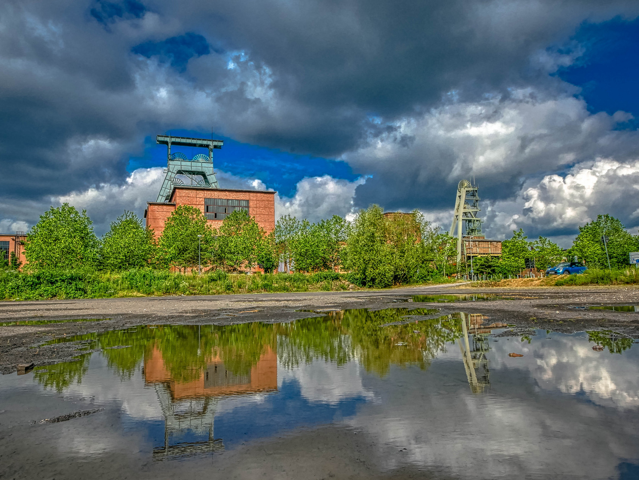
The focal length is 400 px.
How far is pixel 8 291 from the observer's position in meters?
27.3

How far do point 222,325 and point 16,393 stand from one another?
6.12 metres

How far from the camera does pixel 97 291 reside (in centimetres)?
2887

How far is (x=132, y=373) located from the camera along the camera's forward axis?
17.7 ft

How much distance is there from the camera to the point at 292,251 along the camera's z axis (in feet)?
176

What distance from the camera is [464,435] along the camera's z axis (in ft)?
10.4

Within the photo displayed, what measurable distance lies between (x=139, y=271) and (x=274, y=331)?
2676 cm

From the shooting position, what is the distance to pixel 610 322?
946 cm

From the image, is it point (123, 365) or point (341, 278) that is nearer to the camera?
point (123, 365)

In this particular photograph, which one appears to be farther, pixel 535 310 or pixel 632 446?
pixel 535 310

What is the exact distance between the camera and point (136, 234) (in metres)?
54.0

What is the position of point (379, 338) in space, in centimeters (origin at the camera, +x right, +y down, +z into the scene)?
(119, 197, 800)

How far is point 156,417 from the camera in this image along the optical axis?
372 cm

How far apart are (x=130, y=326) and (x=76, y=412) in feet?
24.7

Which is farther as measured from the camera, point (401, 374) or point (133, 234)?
point (133, 234)

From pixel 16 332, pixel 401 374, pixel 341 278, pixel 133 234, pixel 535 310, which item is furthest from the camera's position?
pixel 133 234

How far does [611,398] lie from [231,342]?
19.8 feet

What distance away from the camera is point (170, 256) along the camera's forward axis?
52842mm

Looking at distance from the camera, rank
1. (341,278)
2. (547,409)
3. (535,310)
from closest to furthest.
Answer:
(547,409), (535,310), (341,278)

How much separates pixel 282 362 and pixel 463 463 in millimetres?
3621

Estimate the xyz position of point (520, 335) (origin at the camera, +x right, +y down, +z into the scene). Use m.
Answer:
(3.92, 1.87, 7.90)

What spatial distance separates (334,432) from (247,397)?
133cm

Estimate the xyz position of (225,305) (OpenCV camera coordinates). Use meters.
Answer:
(-4.38, 3.05, 18.23)
